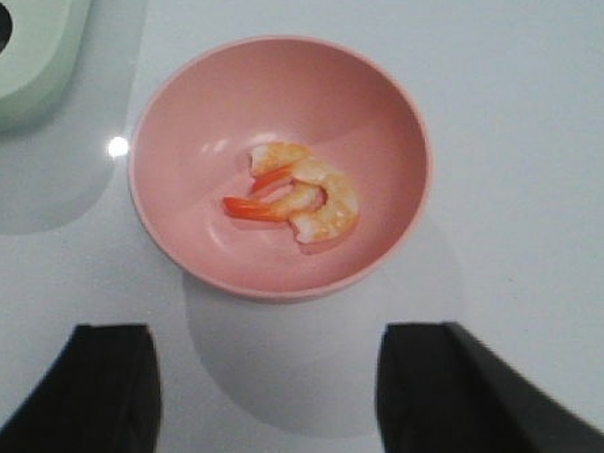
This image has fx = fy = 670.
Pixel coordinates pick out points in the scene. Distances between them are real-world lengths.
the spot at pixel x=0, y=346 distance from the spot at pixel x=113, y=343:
25.0 cm
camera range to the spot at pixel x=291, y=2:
40.9 cm
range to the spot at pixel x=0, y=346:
32.1 cm
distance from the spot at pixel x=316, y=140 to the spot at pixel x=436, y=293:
9.7 cm
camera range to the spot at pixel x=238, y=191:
33.5 cm
